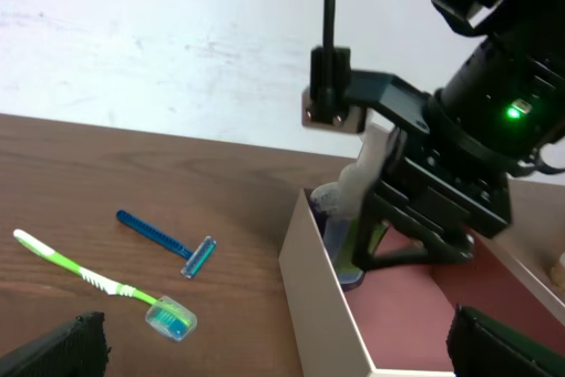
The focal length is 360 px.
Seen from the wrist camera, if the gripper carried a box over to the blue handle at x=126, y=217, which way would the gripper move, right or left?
left
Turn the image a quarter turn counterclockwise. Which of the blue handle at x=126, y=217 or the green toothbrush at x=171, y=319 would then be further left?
the blue handle
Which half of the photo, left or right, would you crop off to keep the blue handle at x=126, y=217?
right
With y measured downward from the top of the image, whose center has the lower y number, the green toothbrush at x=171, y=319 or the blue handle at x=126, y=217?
the blue handle
